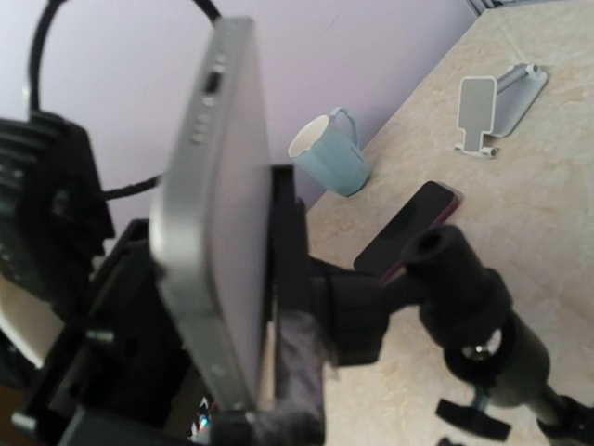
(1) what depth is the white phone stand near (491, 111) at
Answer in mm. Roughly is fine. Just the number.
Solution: 519
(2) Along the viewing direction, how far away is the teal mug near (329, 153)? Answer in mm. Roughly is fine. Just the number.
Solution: 665
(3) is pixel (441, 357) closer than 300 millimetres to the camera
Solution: Nope.
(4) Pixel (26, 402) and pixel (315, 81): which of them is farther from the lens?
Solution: pixel (315, 81)
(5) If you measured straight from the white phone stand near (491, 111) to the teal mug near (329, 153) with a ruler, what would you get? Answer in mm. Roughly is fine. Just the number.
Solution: 233
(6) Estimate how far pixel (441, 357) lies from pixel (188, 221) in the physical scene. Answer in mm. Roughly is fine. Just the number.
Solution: 405
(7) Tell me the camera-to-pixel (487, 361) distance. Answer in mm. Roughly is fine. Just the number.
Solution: 132
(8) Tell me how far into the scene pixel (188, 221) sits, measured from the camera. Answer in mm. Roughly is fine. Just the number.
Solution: 58
